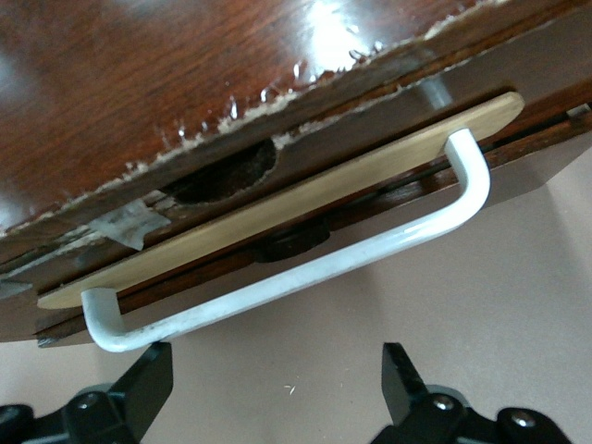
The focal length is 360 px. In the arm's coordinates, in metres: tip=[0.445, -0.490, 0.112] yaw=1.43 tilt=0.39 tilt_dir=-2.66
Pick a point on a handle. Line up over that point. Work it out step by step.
Handle: at (305, 277)
Going straight down, the gripper lands at: (323, 338)
Error right in the picture ≈ 0.025 m, after correcting for the viewing angle (in raw pixels, the point is left of the landing spot)
Error up in the picture ≈ 0.034 m
Picture right, in the arm's axes = (cos(yaw), sin(yaw)) = (cos(1.43), sin(1.43)) = (0.140, 0.990)
Picture up, in the arm's axes = (-sin(yaw), cos(yaw)) = (-0.990, 0.140)
Move = error right * picture right + error up * picture up = 0.025 * (0.140, 0.990) + 0.034 * (-0.990, 0.140) = (-0.030, 0.030) m
New position = tip + move = (0.445, -0.490) + (-0.030, 0.030) = (0.415, -0.460) m
Distance to move = sqrt((-0.030)^2 + 0.030^2) = 0.042 m
Lined up before moving (within 0.02 m)? 0.042 >= 0.02, so no
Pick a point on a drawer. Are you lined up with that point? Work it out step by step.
Drawer: at (277, 211)
Going straight down, the gripper lands at: (323, 338)
Error right in the picture ≈ 0.015 m, after correcting for the viewing angle (in raw pixels, the point is left of the landing spot)
Error up in the picture ≈ 0.058 m
Picture right, in the arm's axes = (cos(yaw), sin(yaw)) = (cos(1.43), sin(1.43)) = (0.140, 0.990)
Picture up, in the arm's axes = (-sin(yaw), cos(yaw)) = (-0.990, 0.140)
Move = error right * picture right + error up * picture up = 0.015 * (0.140, 0.990) + 0.058 * (-0.990, 0.140) = (-0.055, 0.023) m
New position = tip + move = (0.445, -0.490) + (-0.055, 0.023) = (0.390, -0.467) m
Distance to move = sqrt((-0.055)^2 + 0.023^2) = 0.060 m
Lined up (within 0.02 m)? 0.060 >= 0.02, so no
